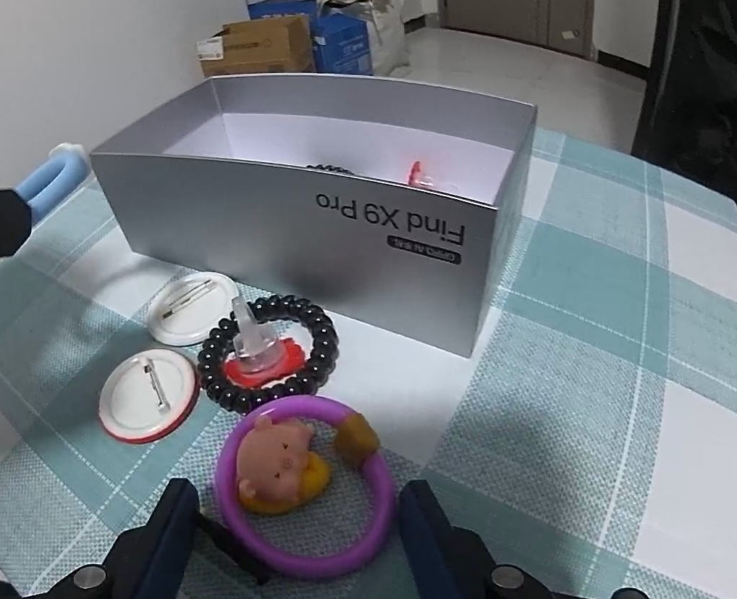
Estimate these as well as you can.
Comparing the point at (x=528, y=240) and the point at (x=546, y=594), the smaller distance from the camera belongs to the point at (x=546, y=594).
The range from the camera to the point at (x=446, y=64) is 166.7 cm.
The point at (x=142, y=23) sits 86.4 cm from the camera.
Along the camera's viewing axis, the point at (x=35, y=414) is 14.3 cm out.
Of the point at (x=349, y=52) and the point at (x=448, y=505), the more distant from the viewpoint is the point at (x=349, y=52).
